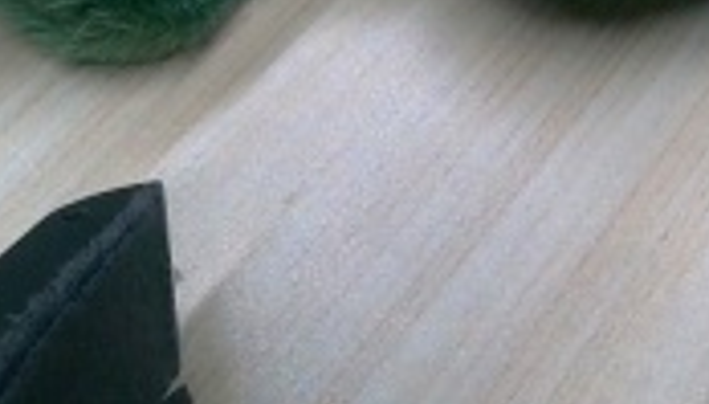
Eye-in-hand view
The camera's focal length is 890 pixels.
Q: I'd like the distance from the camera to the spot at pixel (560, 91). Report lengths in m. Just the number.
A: 0.118
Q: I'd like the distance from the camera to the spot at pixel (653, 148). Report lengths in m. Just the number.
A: 0.113
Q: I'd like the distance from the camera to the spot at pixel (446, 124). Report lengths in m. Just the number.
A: 0.118
